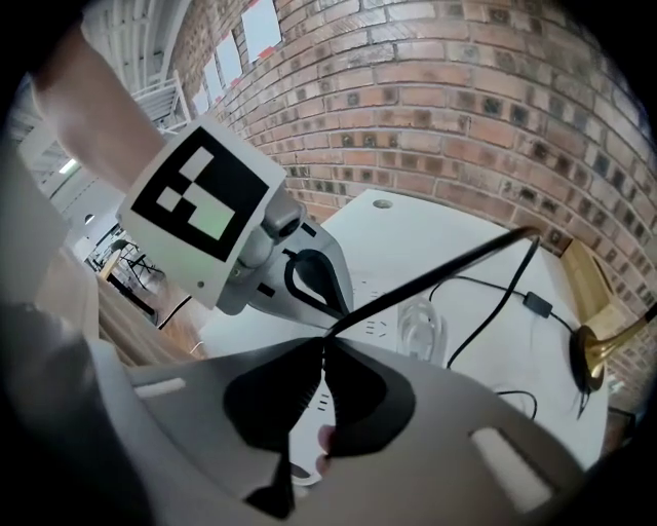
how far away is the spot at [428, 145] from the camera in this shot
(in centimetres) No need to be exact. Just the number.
30

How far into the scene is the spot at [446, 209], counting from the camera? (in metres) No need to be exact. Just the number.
0.36

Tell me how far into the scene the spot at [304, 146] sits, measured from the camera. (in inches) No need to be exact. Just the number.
21

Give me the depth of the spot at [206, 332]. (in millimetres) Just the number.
204

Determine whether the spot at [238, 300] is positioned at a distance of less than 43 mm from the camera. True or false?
false

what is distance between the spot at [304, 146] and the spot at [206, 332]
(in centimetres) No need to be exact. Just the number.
67

